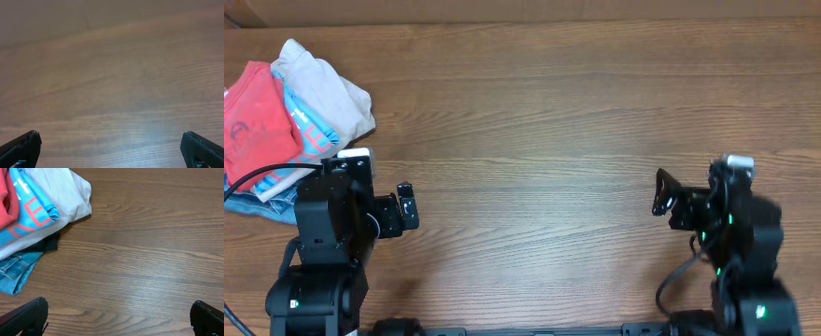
Would you need to slide right to line up with the bright blue T-shirt located at 27,213? no
What is the depth value of the bright blue T-shirt located at 27,213? (in metres) No need to be exact. It's about 0.28 m away.
